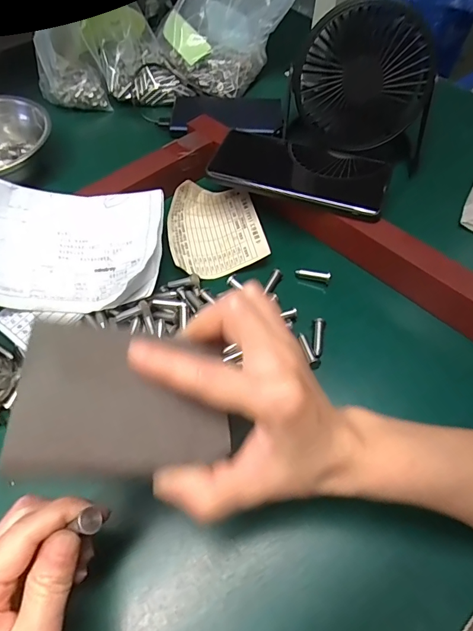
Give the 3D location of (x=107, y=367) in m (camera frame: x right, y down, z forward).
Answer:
(-0.060, 0.025, 0.197)

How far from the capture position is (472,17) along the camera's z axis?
1.616 metres

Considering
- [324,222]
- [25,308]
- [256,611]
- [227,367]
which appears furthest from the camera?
[324,222]

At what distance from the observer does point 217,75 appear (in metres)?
0.508

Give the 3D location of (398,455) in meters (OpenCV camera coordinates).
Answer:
(0.087, 0.075, 0.227)

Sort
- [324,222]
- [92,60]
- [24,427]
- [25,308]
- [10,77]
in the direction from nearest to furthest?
[24,427] → [25,308] → [324,222] → [92,60] → [10,77]

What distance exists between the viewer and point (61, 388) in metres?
0.186

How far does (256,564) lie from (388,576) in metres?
0.079

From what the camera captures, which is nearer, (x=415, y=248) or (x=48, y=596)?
(x=48, y=596)

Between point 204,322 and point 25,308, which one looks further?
point 25,308

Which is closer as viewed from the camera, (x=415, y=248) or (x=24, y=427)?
(x=24, y=427)

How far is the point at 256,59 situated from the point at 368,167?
212 millimetres

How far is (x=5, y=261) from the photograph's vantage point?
328 mm

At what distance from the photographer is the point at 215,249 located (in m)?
0.388

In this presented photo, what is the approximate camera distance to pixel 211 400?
0.194m

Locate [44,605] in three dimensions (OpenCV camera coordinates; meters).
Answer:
(-0.084, 0.127, 0.185)

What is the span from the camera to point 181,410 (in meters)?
0.204

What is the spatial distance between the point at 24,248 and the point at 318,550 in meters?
0.306

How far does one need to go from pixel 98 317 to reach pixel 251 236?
0.501ft

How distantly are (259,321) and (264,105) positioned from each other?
0.405 m

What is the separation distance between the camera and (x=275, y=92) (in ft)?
1.678

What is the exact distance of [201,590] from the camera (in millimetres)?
245

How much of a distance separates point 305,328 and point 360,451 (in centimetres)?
12.8
